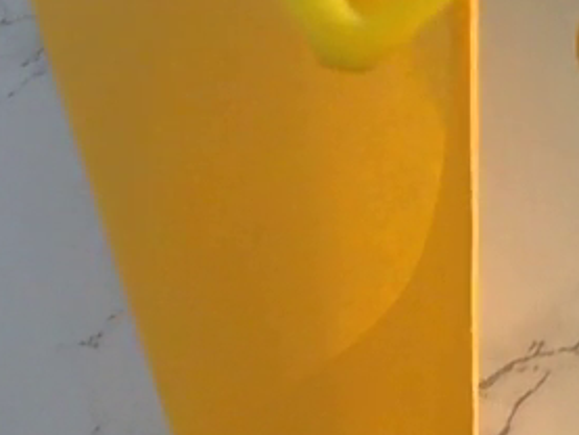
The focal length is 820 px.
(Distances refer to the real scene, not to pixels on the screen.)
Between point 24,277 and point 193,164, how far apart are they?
32 millimetres

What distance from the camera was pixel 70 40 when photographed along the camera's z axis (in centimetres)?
14.9

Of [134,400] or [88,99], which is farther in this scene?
[88,99]

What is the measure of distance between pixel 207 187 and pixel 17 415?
0.043 m

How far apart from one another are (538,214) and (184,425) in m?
0.057

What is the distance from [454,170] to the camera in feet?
0.358

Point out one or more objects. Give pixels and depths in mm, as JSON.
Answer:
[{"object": "paper plane", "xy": [274, 233], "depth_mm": 119}]

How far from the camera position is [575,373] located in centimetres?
9.9

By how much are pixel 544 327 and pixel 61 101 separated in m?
0.088

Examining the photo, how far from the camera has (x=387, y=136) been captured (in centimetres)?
11.6

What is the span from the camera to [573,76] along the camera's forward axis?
0.382ft

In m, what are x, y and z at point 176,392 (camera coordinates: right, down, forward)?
(-0.016, 0.025, 0.116)

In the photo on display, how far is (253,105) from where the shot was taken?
129 millimetres

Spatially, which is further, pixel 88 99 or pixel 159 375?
pixel 88 99

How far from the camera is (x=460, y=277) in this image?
10.3 centimetres

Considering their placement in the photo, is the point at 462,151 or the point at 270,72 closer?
the point at 462,151

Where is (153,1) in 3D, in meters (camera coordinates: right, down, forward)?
(-0.022, -0.035, 0.144)

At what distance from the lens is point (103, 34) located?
14.6 centimetres
